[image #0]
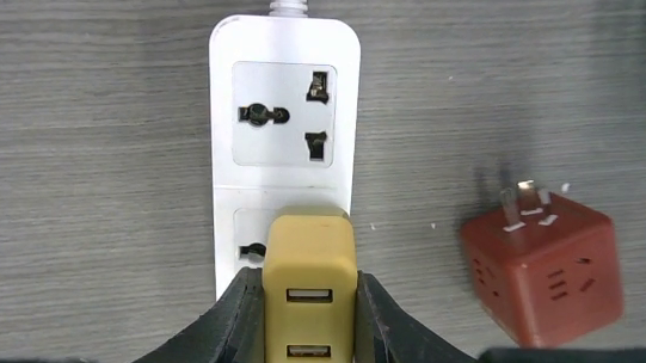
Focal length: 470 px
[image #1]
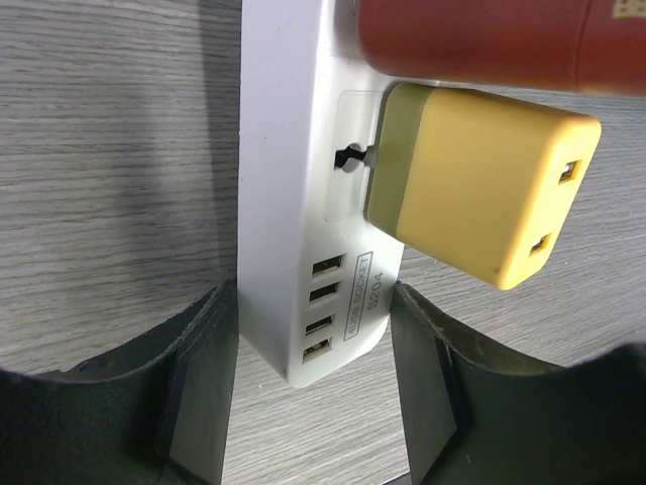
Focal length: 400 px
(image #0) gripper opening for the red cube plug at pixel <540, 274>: 71 mm
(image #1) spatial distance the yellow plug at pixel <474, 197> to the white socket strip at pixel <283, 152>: 46 mm
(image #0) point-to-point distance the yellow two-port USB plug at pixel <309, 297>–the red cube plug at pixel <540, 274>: 134 mm
